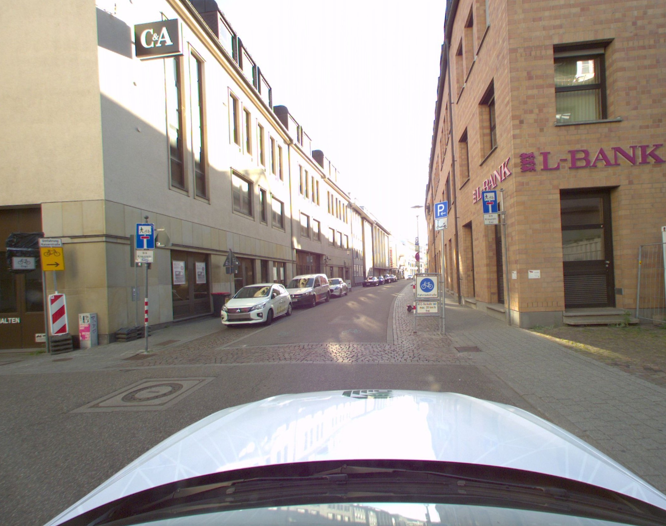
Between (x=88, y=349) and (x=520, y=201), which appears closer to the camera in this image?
(x=520, y=201)

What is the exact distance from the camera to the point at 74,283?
9.30 metres

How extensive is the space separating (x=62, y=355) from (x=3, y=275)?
244cm

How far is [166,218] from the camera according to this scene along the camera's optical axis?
453 inches

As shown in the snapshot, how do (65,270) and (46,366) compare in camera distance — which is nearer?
(46,366)

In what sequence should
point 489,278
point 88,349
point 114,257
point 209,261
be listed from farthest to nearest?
point 209,261
point 489,278
point 114,257
point 88,349

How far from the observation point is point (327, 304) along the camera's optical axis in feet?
57.2

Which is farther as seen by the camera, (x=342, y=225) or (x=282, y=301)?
(x=342, y=225)

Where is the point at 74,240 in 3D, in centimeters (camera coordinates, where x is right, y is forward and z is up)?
(-711, 930, 59)

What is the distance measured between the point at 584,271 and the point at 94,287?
1350 centimetres

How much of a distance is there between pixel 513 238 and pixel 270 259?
15.0 meters

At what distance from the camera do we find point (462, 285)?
45.1 feet

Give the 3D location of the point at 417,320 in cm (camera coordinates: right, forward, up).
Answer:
(287, 993, -192)

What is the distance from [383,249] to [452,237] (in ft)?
173

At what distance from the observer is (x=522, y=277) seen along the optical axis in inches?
296

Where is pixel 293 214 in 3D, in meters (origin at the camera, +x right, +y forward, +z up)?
(-2.92, 24.49, 3.71)

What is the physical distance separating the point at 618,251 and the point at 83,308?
47.8 ft

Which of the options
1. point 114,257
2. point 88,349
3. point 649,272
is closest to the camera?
point 649,272

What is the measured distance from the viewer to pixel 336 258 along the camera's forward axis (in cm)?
3602

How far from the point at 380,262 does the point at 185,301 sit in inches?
2208

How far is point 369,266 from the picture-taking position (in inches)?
2150

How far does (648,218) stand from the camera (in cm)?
701

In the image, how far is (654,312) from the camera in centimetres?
685
